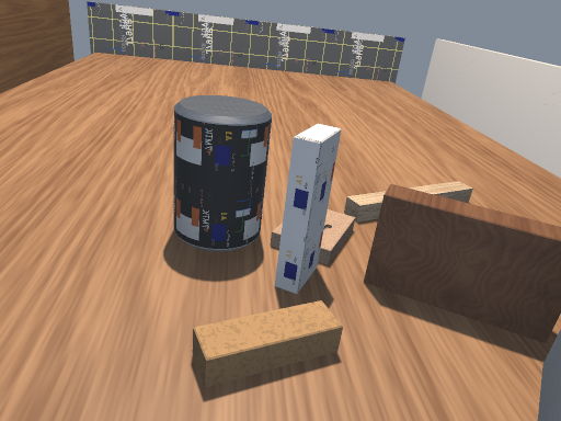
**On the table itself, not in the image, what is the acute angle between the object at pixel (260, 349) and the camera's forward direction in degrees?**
62

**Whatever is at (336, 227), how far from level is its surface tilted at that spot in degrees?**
1

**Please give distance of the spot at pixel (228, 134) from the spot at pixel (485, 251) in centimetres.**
19.0

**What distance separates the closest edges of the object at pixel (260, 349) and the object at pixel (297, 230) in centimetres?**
3.2

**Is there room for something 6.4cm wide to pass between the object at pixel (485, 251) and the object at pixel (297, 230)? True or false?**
false

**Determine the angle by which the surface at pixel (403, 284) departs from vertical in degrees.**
0

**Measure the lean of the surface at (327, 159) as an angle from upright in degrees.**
0

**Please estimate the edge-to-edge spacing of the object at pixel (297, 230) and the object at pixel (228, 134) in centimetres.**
4.0

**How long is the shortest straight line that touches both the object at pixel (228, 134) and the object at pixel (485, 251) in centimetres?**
9.5

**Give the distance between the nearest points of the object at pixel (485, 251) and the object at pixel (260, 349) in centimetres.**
6.6

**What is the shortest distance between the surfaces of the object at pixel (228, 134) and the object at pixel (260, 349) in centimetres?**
9.6

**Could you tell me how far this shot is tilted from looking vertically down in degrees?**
64

